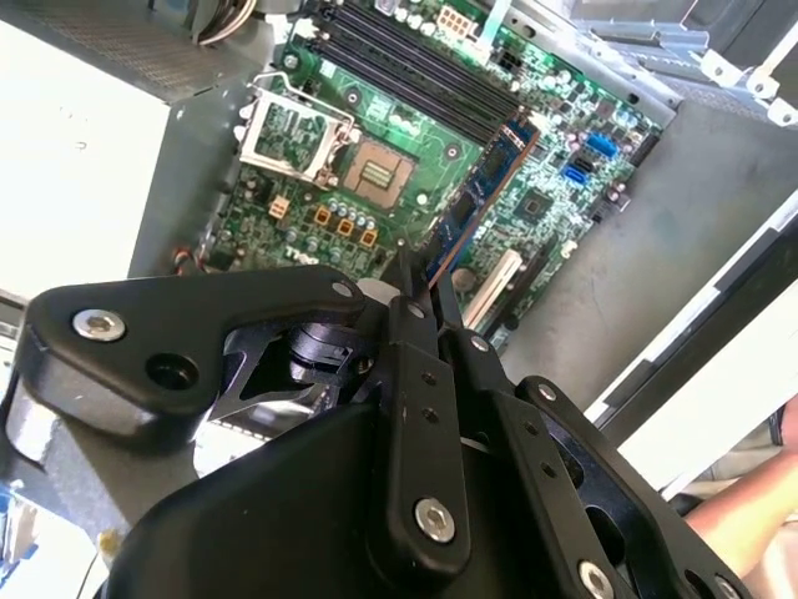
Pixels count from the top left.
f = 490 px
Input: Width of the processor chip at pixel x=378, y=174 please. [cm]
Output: My estimate is 4.0 centimeters.
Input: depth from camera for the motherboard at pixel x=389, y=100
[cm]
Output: Estimated at 32.1 centimeters.
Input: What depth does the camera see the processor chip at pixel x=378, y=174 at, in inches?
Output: The camera is 13.6 inches from the processor chip at pixel x=378, y=174.
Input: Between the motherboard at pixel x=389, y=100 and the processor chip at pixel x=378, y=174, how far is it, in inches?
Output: Roughly 1.9 inches in a straight line.
